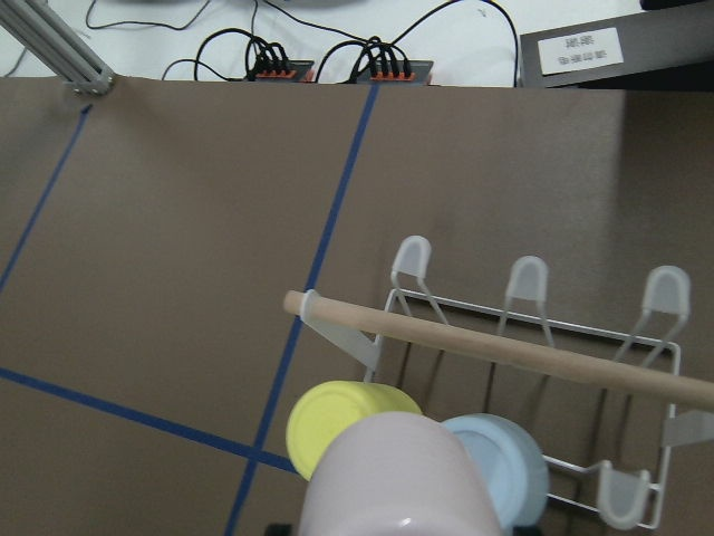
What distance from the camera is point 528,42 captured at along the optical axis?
58.0 centimetres

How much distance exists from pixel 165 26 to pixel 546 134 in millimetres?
710

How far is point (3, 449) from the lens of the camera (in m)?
0.530

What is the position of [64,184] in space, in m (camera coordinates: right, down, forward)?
(-0.373, -0.103, 0.654)

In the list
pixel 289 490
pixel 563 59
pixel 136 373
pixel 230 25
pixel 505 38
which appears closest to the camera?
pixel 289 490

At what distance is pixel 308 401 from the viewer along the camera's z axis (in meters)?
0.296

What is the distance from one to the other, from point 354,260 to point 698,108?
338 millimetres

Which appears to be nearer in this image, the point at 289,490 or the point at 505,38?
the point at 289,490

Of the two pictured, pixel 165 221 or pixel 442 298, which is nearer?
pixel 442 298

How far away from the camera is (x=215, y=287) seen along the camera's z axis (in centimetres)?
53.2

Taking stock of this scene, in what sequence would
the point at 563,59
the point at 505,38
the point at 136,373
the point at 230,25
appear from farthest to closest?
1. the point at 230,25
2. the point at 505,38
3. the point at 563,59
4. the point at 136,373

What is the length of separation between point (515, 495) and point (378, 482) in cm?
13.4

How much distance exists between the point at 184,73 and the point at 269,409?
59.9 cm

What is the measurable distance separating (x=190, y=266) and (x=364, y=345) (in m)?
0.241

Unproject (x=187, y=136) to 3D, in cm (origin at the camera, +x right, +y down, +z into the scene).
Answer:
(-20.6, -15.6, 62.3)

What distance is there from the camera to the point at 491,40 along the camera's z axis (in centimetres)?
67.8

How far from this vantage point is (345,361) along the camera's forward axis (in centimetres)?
46.3

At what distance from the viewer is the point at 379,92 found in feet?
1.857

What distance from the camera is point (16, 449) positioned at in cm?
52.6

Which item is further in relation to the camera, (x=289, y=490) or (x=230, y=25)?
(x=230, y=25)

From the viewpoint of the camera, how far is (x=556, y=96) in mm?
503

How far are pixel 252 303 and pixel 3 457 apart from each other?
0.305 meters

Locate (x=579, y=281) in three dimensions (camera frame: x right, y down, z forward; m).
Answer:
(0.185, 0.013, 0.432)
